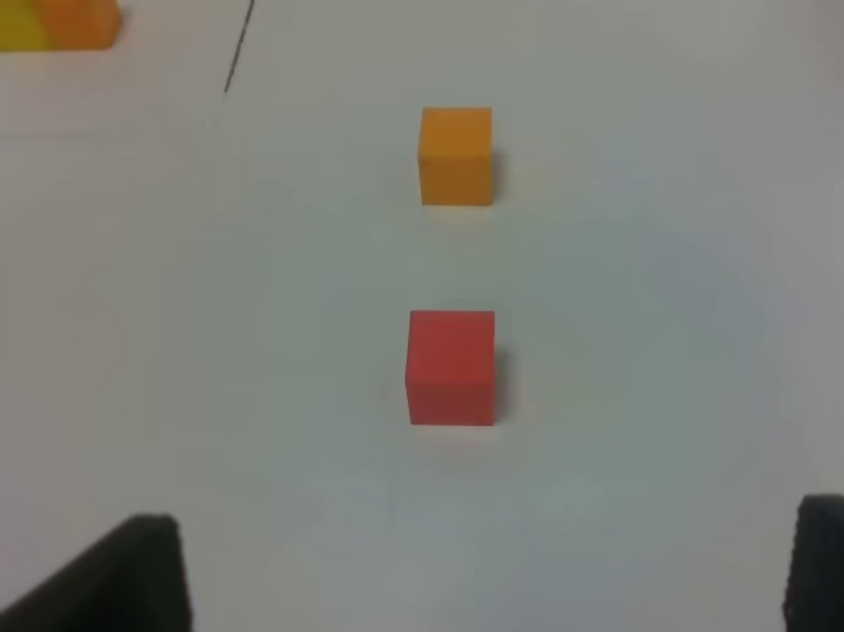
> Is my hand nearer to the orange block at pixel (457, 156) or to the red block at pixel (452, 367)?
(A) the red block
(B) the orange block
(A) the red block
